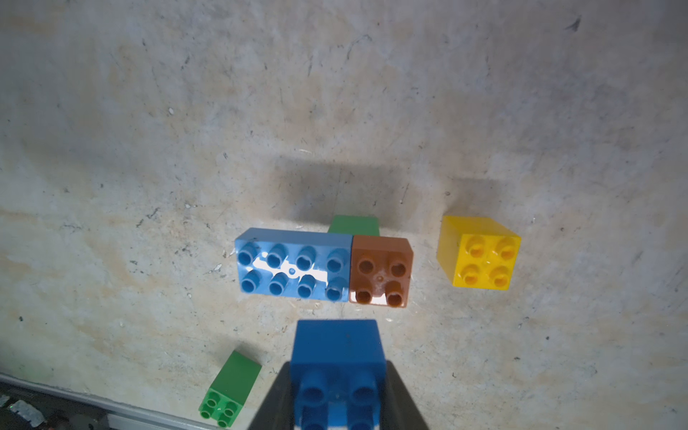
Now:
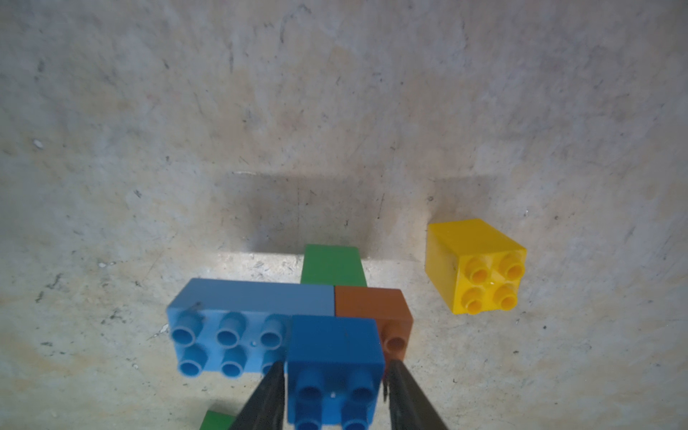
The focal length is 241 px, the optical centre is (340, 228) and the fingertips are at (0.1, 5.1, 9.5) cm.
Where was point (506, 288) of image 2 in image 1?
[500, 269]
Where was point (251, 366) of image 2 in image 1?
[289, 289]
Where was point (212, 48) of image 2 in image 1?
[298, 58]
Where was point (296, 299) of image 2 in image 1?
[323, 239]
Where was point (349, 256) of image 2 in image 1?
[370, 221]
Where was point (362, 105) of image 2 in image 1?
[400, 110]
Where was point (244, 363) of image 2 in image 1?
[285, 285]
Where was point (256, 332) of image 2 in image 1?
[293, 257]
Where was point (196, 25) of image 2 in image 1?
[291, 42]
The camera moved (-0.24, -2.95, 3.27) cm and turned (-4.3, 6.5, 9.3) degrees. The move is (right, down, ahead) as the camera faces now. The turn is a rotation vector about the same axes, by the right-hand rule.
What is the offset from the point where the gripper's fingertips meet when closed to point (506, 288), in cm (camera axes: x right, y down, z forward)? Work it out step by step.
Match in image 1: (500, 269)
Lens distortion: small
Corrected for the turn = (500, 269) rotated by (4.3, -6.5, -9.3) degrees = (465, 226)
Disparity in y = 226 − 288 = -62 px
Pixels from centre = 226 − 228 = -2 px
Depth = (focal length × move down − pixels from centre × move ahead) ÷ disparity = (241 × (-2.95) − (-2) × 3.27) ÷ (-62) = (-710.95 − (-6.54)) ÷ (-62) = -704.41 ÷ (-62) = 11.4 cm
Right of the camera ≈ 7.9 cm
Down from the camera ≈ 2.6 cm
Offset = (right, down, depth) − fingertips = (7.9, 2.6, 11.4) − (0.1, 5.1, 9.5) = (7.8, -2.5, 1.9) cm
Would closing now pinch that exact spot? no
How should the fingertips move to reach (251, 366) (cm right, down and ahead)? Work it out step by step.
Match in image 1: (289, 289)
Lens distortion: small
Corrected for the turn = (289, 289) rotated by (4.3, -6.5, -9.3) degrees = (270, 281)
Disparity in y = 281 − 366 = -85 px
Pixels from centre = 281 − 228 = 53 px
Depth = (focal length × move down − pixels from centre × move ahead) ÷ disparity = (241 × (-2.95) − 53 × 3.27) ÷ (-85) = (-710.95 − 173.31) ÷ (-85) = -884.26 ÷ (-85) = 10.4 cm
Right of the camera ≈ -3.8 cm
Down from the camera ≈ 5.5 cm
Offset = (right, down, depth) − fingertips = (-3.8, 5.5, 10.4) − (0.1, 5.1, 9.5) = (-3.9, 0.4, 0.9) cm
Would closing now pinch that exact spot? maybe
